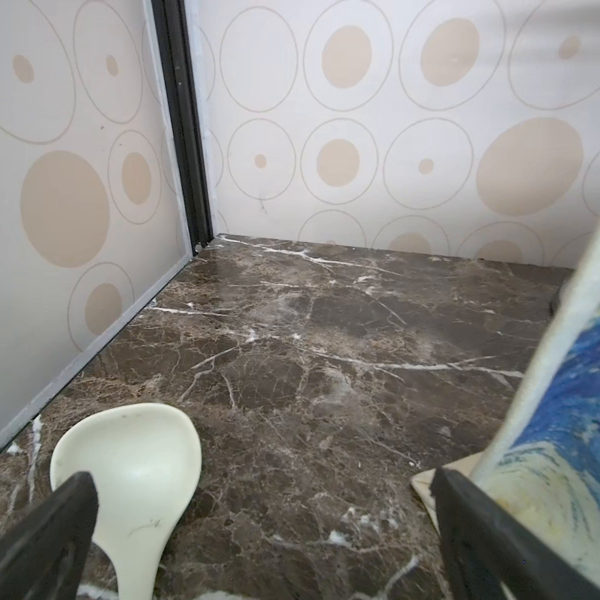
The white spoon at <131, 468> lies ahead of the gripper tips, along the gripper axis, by 0.069 m.
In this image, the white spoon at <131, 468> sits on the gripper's left.
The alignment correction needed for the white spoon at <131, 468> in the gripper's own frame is 0.076 m left and 0.081 m down.
